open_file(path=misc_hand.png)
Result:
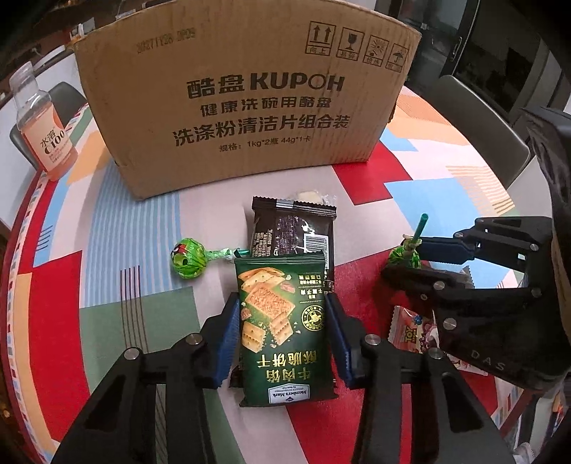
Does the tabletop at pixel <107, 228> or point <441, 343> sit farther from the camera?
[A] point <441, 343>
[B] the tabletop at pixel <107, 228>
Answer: B
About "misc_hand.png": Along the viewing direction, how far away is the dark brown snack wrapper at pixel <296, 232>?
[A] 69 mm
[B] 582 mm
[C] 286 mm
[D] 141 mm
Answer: D
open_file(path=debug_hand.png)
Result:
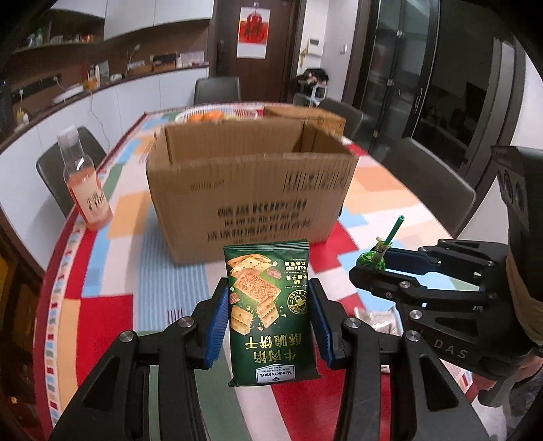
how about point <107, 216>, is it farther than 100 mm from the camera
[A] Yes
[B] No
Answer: A
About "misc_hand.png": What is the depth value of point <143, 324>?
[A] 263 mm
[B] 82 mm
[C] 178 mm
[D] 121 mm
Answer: D
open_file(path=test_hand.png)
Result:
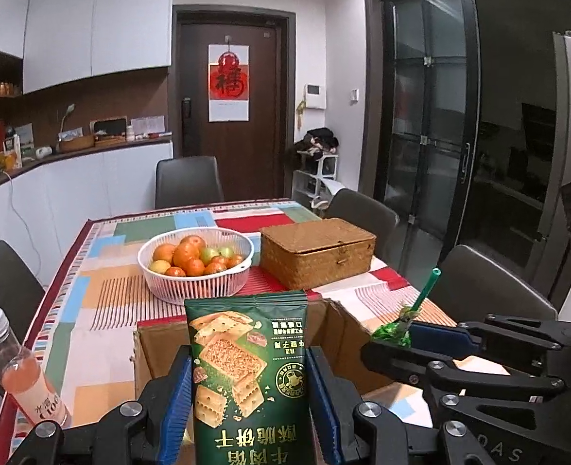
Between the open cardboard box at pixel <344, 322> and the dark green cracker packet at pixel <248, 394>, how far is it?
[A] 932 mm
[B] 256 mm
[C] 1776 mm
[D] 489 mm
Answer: B
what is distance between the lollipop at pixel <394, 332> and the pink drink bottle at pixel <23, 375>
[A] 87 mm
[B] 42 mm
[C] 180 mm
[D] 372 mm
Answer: D
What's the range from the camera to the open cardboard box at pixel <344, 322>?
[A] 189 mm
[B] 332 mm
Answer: B
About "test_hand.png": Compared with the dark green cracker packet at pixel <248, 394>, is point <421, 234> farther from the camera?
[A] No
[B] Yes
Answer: B
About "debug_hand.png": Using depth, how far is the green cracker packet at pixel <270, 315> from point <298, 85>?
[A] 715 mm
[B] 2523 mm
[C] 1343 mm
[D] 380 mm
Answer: B
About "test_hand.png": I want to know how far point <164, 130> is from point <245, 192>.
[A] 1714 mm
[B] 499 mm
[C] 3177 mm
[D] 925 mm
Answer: D
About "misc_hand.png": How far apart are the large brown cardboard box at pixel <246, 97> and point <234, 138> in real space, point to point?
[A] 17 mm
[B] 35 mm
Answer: B
